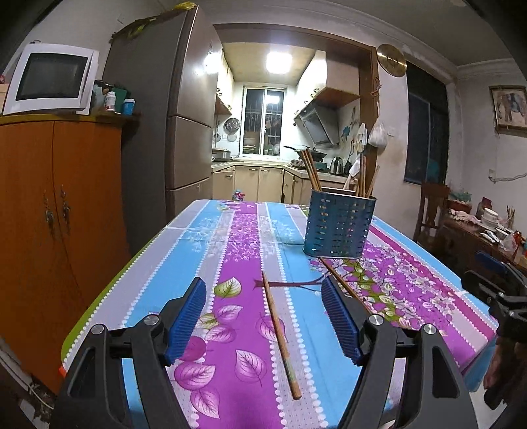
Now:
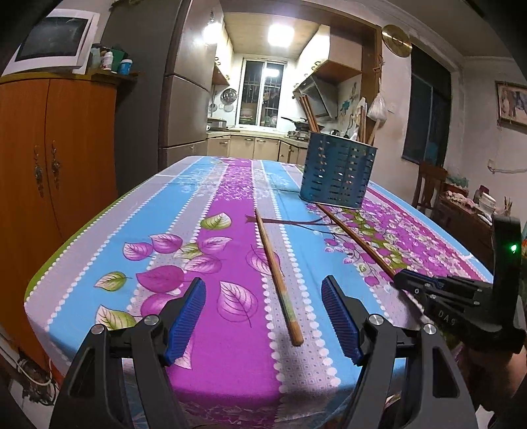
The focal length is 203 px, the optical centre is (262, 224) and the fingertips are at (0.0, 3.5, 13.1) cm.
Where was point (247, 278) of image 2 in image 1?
[258, 345]
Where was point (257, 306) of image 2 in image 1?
[266, 369]
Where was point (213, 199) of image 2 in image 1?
[223, 260]
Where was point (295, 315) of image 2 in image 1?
[296, 376]
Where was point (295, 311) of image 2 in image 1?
[296, 373]
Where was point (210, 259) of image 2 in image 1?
[226, 329]
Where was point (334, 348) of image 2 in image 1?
[325, 399]
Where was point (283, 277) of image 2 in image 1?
[287, 343]
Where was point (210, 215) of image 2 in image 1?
[222, 280]
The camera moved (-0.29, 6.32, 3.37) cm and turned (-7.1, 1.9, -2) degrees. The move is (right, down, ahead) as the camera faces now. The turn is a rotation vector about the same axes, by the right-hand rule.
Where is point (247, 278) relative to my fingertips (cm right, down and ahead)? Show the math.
Match in image 1: (258, 345)
Lens distortion: too large to triangulate
Estimated depth ≈ 18.8 cm
Right of the camera = (x - centre x) * depth / focal length = (247 - 262) * 18.8 / 203 = -1.4 cm
Down from the camera = (y - centre y) * depth / focal length = (278 - 224) * 18.8 / 203 = 5.0 cm
From the fingertips = (right, down, depth) - fingertips = (-1.4, 5.0, 18.8) - (0.0, 3.5, 13.1) = (-1.4, 1.5, 5.7) cm
Between the fingers? no
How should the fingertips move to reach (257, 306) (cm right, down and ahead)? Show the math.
Match in image 1: (266, 369)
Lens distortion: too large to triangulate
Estimated depth ≈ 15.9 cm
Right of the camera ≈ -0.4 cm
Down from the camera ≈ 6.7 cm
From the fingertips = (right, down, depth) - fingertips = (-0.4, 6.7, 15.9) - (0.0, 3.5, 13.1) = (-0.4, 3.2, 2.8) cm
Between the fingers? no
